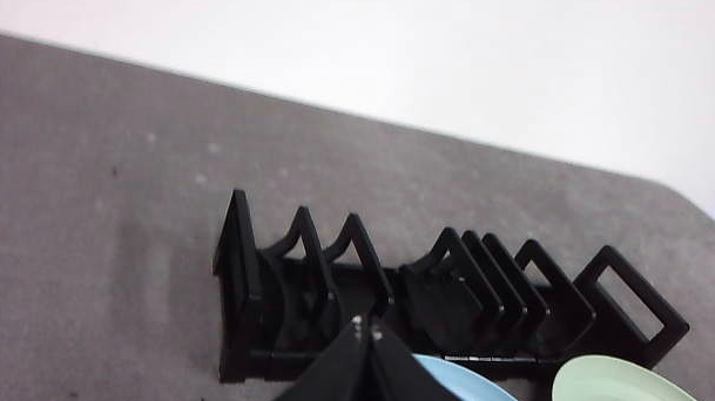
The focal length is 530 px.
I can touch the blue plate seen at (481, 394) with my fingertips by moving nine centimetres to the right, nineteen centimetres down and twenty-three centimetres forward.
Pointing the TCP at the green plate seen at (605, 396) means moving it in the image down.
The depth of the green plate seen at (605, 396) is forty-seven centimetres.
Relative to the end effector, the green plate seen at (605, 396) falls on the right.
